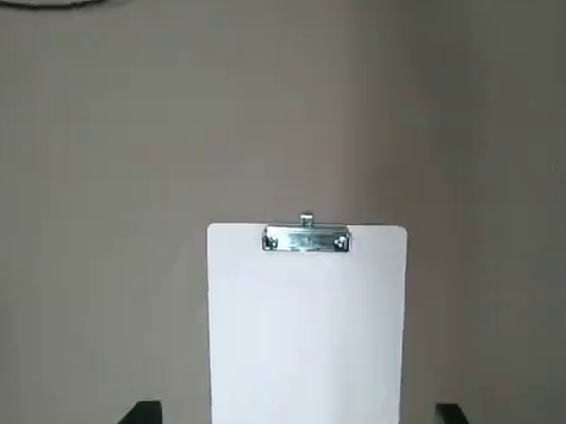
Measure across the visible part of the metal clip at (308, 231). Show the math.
True size ≈ 9.5 cm
Edges: (264, 231), (349, 232)
Size in pixels = √((349 - 264)² + (232 - 231)²) = 85 px
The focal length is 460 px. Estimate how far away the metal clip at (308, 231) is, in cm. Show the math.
Depth = focal length · true size / size in pixels = 460 · 9.5 / 85 = 51.4 cm
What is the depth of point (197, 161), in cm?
50.6
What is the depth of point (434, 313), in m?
0.53
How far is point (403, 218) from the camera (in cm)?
51.4
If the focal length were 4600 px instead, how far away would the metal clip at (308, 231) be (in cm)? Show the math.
Depth = focal length · true size / size in pixels = 4600 · 9.5 / 85 = 514.1 cm
